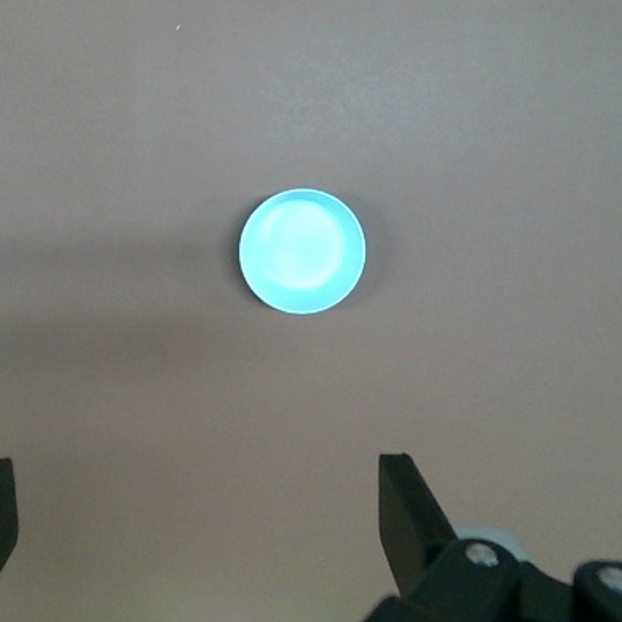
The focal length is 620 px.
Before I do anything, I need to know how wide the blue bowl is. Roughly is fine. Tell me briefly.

The blue bowl: about 5 in.

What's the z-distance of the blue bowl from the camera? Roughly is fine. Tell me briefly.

25 in.

